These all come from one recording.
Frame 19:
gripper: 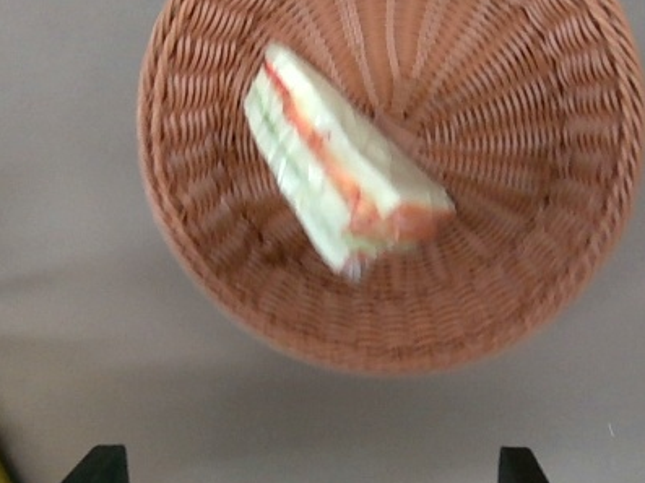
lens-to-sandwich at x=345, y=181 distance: 12.3 in
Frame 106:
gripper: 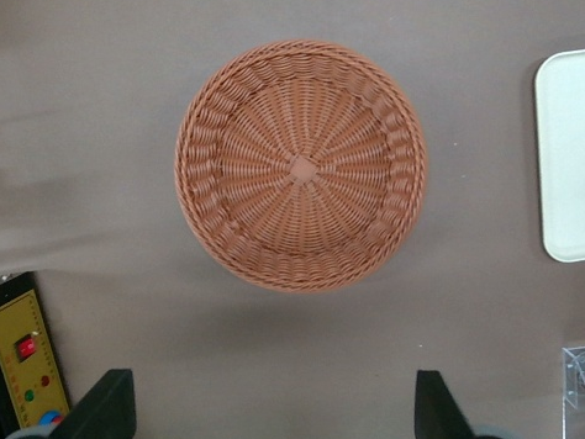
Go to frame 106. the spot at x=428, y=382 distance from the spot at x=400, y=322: 20.8 in
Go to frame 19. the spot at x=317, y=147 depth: 13.1 in
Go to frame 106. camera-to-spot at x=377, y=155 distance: 23.3 in
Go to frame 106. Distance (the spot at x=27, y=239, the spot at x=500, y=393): 26.7 in
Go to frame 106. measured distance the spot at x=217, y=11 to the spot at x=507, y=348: 22.9 in
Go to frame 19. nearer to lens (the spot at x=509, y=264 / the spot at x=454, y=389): the spot at x=509, y=264
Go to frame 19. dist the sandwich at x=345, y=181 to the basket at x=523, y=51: 6.0 in
